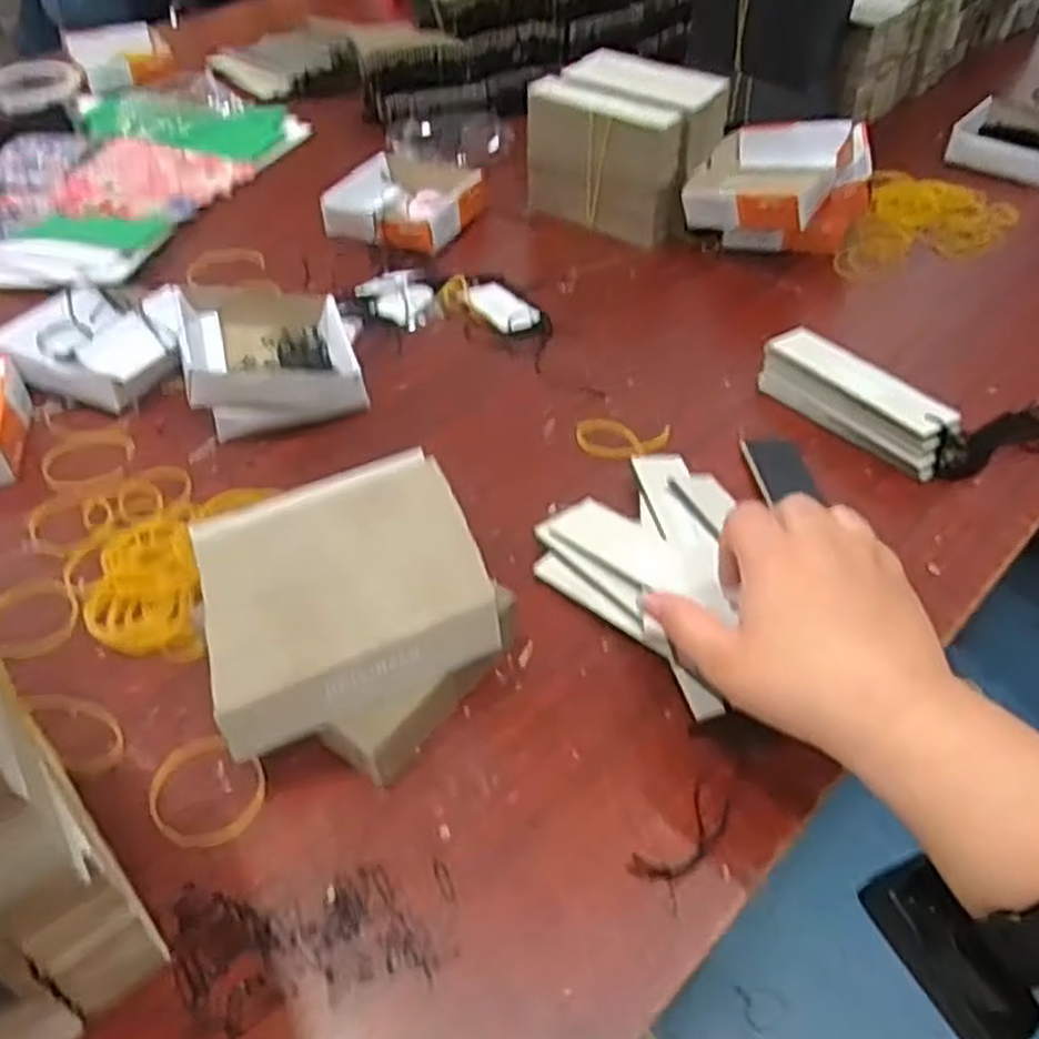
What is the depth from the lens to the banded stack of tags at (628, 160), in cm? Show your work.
Edges: (526, 135), (723, 135)
True span across the line of sight ≈ 17.2 cm
Apparent span = 723 − 526 = 197 px
Focal length ≈ 880 px
Distance = focal length × true span / apparent span = 880 × 17.2 / 197 = 76.8 cm
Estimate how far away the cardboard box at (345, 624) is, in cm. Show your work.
Edges: (209, 684), (496, 584)
True span across the line of sight ≈ 14.3 cm
Apparent span = √((496 − 209)² + (684 − 584)²) = 304 px
Distance = focal length × true span / apparent span = 880 × 14.3 / 304 = 41.4 cm
